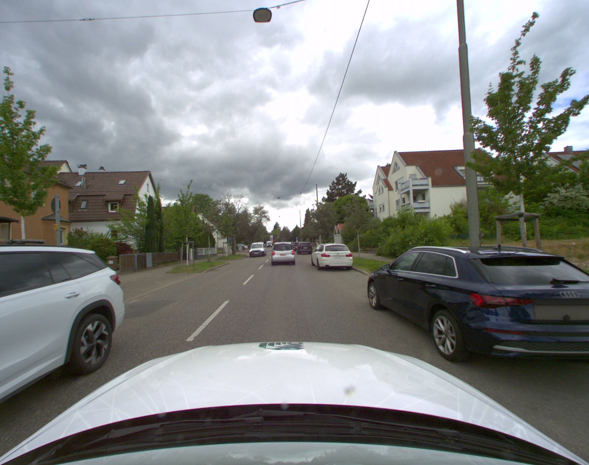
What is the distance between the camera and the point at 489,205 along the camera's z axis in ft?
86.8

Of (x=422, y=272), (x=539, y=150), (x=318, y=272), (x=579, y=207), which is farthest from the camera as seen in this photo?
(x=579, y=207)

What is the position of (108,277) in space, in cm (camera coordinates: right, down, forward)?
(-273, 65, 377)

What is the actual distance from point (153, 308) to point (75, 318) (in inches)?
159

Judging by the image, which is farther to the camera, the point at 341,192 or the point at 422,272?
the point at 341,192

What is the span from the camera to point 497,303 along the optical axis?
3.04 m

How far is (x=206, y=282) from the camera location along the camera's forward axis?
11.8 meters

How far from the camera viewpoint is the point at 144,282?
11.8 m

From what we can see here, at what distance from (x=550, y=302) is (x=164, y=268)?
19.5 m

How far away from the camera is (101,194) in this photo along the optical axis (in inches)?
1047

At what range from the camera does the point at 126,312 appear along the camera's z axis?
4045 mm

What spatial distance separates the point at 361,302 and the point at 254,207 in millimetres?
49436

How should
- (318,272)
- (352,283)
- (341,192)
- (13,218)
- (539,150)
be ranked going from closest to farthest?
(539,150), (352,283), (318,272), (13,218), (341,192)

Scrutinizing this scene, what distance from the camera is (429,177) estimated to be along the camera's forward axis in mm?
33223

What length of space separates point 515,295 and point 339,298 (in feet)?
15.0

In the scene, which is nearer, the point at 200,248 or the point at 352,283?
the point at 352,283

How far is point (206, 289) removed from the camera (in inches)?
379

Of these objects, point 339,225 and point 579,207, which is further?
point 339,225

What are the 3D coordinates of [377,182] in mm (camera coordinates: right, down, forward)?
(13929, -8280, 47266)

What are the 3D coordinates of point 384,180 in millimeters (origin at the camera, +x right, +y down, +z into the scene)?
(13347, -7779, 42150)

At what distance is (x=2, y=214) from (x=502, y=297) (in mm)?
24044

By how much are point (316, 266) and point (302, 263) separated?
305 centimetres

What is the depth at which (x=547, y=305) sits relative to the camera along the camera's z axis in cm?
305
